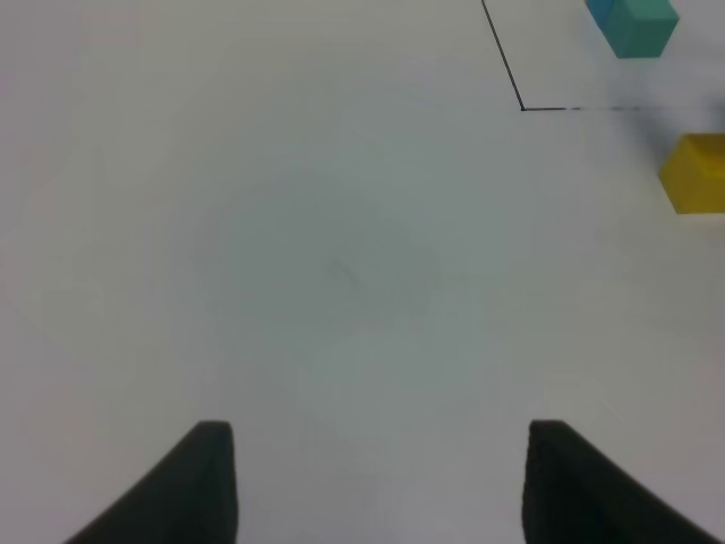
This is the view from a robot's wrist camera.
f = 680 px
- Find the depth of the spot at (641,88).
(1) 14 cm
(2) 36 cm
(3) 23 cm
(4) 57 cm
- 4
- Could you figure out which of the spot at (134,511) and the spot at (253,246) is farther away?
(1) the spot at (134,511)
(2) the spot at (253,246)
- 2
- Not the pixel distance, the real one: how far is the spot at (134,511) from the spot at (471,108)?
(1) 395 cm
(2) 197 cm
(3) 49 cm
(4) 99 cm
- 3
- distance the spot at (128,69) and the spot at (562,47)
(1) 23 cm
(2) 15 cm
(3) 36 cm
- 3
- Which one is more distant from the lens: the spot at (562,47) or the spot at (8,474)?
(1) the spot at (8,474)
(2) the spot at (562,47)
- 2
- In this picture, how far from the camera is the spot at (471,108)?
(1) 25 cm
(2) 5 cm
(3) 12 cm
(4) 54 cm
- 4
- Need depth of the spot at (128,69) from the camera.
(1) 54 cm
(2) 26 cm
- 1
